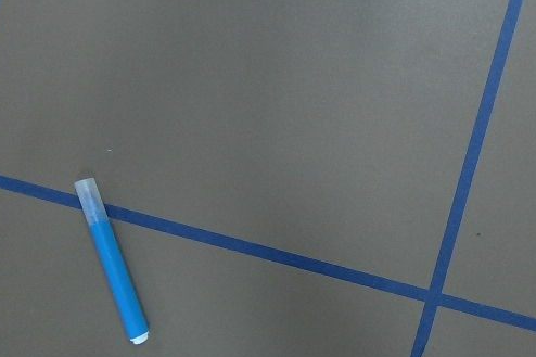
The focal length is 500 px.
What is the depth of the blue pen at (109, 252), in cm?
38.7
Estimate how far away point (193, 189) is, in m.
0.40
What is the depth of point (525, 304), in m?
0.39
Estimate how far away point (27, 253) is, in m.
0.40
